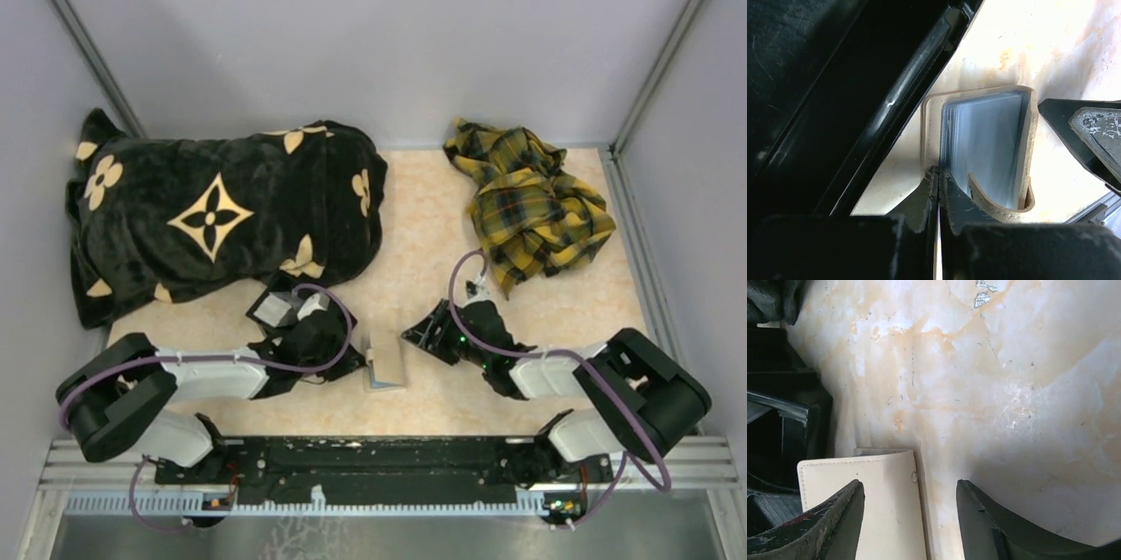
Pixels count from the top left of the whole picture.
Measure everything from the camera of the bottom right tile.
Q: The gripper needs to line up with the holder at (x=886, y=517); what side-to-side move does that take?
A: It comes to 1.6 centimeters left.
